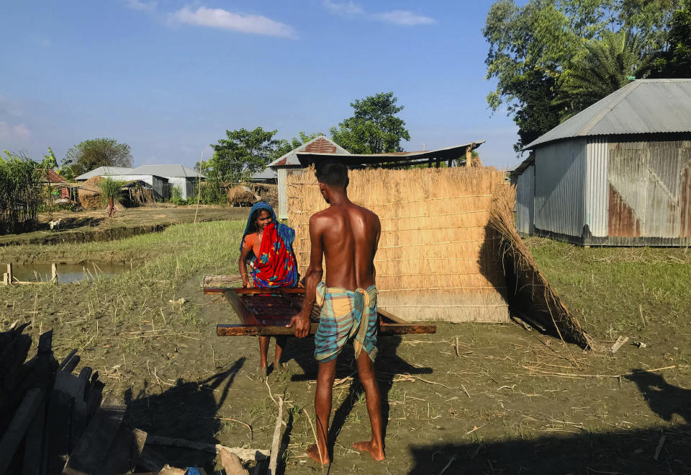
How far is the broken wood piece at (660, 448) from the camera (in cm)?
328.4
